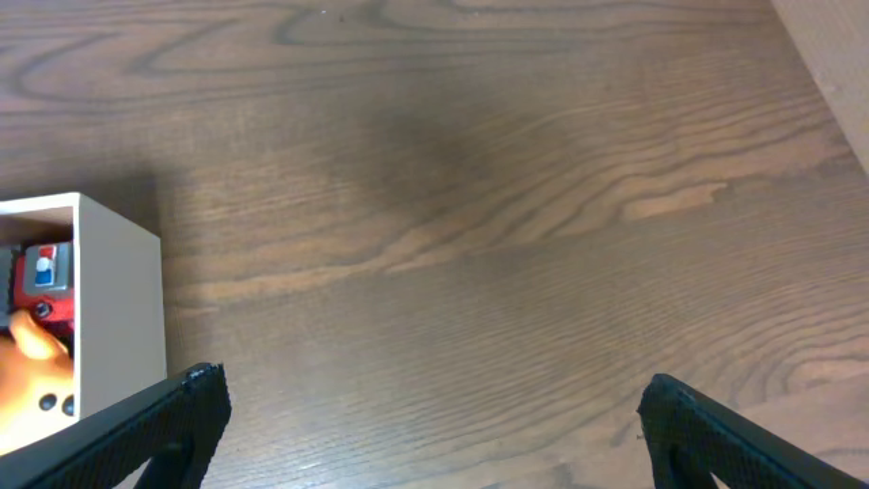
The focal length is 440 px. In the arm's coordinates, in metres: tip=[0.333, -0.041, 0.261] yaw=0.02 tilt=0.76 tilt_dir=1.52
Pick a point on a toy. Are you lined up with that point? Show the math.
Toy: pixel (37, 412)
Where the gripper would land if lowered vertically: (408, 395)
Offset right in the image ≈ -0.227 m
Offset up in the image ≈ -0.011 m
Image right, in the arm's axes = (cos(yaw), sin(yaw)) = (cos(0.02), sin(0.02)) = (1.000, 0.020)
Image up, in the arm's axes = (-sin(yaw), cos(yaw)) = (-0.020, 1.000)
Move = offset right · image right + offset up · image up = -0.227 · (1.000, 0.020) + (-0.011) · (-0.020, 1.000) = (-0.227, -0.016) m
Goal = tip + move = (0.333, -0.041) + (-0.227, -0.016) = (0.106, -0.057) m
Length of the move = √((-0.227)² + (-0.016)²) = 0.228 m
Lined up (within 0.02 m)? 0.228 ≥ 0.02, so no
